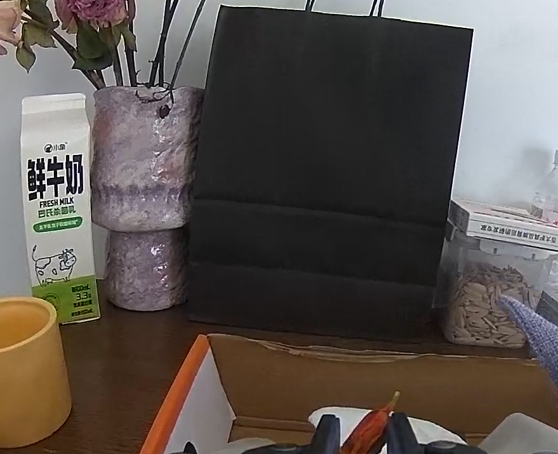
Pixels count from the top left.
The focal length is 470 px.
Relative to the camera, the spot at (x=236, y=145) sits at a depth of 46.1 centimeters.
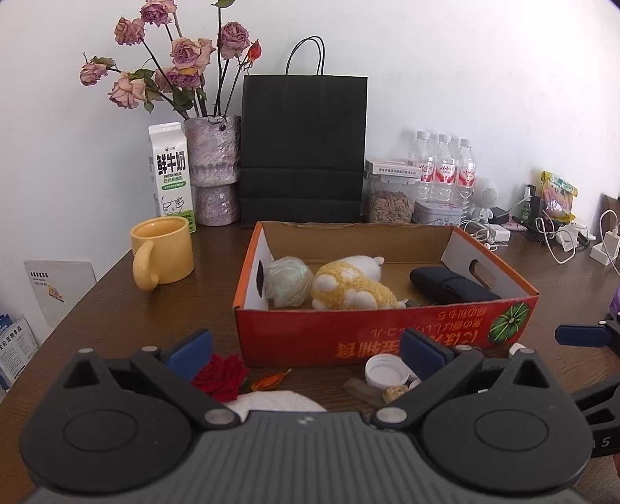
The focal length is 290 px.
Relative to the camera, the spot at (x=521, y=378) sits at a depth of 7.3 centimeters.
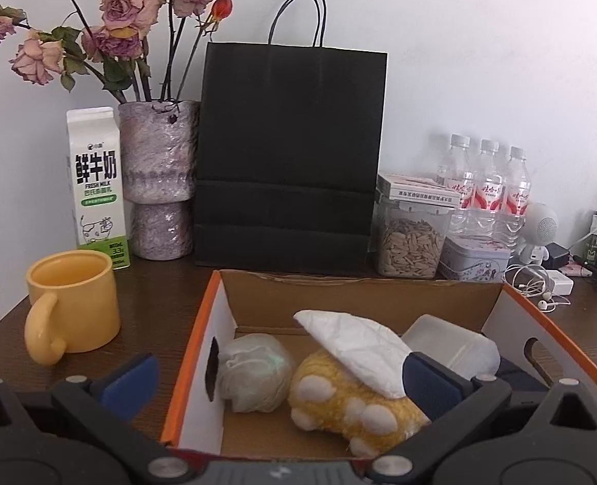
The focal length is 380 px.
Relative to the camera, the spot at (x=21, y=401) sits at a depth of 7.1 centimeters.
